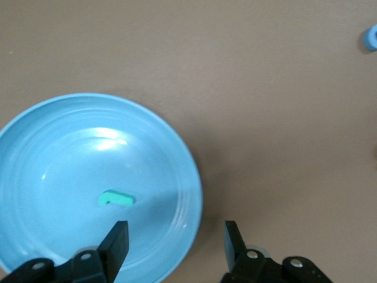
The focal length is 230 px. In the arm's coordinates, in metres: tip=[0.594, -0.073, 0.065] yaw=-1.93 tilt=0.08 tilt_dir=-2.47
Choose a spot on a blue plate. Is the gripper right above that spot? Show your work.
Blue plate: at (54, 136)
Spot straight below the gripper: (176, 199)
Error right in the image: about -0.113 m
Error up in the image: about 0.065 m
Image right, in the arm's axes = (cos(yaw), sin(yaw)) = (cos(-1.93), sin(-1.93)) = (-0.352, -0.936)
Image up, in the arm's axes = (-sin(yaw), cos(yaw)) = (0.936, -0.352)
Move = error right * image right + error up * image up = -0.113 * (-0.352, -0.936) + 0.065 * (0.936, -0.352) = (0.101, 0.083) m
New position = tip + move = (0.594, -0.073) + (0.101, 0.083) = (0.695, 0.010) m
Length of the move = sqrt(0.101^2 + 0.083^2) = 0.131 m
Lined up (within 0.02 m)? 0.131 >= 0.02, so no
